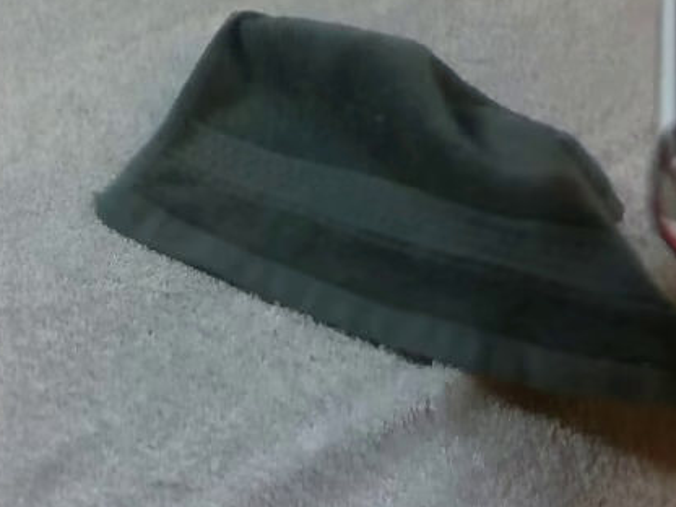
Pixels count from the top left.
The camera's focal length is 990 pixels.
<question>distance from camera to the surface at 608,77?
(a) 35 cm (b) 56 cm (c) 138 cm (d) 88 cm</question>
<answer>b</answer>
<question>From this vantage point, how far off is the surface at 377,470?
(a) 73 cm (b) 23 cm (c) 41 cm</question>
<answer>c</answer>
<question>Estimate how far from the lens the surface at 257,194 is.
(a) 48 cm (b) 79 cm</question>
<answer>a</answer>
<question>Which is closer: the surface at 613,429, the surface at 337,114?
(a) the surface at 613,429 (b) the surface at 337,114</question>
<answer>a</answer>
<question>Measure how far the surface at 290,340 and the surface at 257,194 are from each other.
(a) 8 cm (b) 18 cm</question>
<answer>a</answer>
